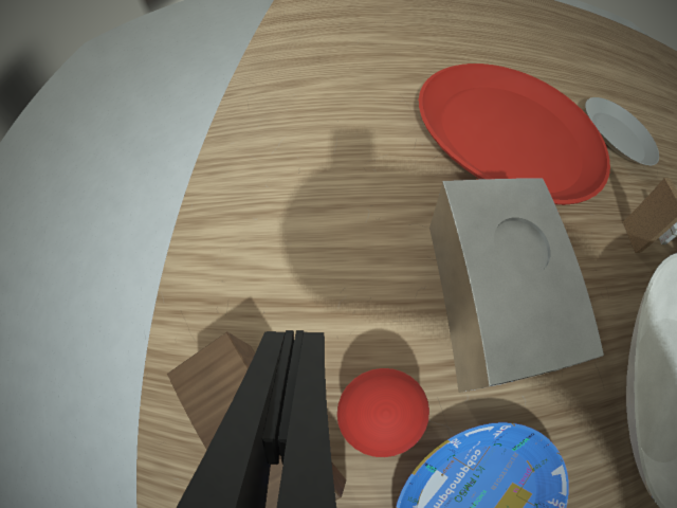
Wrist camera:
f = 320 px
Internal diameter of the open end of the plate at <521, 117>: 23.0 centimetres
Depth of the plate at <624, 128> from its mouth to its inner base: 1.5 centimetres
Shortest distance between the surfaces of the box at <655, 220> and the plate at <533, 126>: 4.3 centimetres
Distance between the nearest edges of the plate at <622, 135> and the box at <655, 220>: 9.7 centimetres
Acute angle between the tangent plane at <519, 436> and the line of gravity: 39°
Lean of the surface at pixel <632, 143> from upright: 90°
